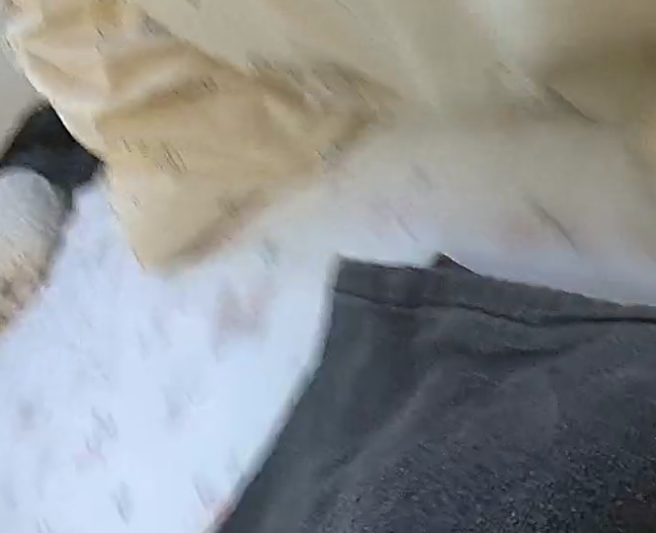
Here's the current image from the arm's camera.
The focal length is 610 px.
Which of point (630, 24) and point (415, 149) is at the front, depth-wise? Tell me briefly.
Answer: Of point (630, 24) and point (415, 149), the camera is closer to point (630, 24).
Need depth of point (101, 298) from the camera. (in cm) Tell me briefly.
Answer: The depth of point (101, 298) is 58 centimetres.
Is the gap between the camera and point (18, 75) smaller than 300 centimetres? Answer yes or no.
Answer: Yes.
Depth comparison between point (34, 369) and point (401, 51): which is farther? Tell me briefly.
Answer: For point (34, 369) versus point (401, 51), the deeper object is point (34, 369).
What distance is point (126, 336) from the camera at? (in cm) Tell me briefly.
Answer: Point (126, 336) appears at a camera distance of 48 centimetres.
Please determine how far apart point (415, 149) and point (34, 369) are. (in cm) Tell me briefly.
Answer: The distance separating point (415, 149) and point (34, 369) is roughly 52 centimetres.
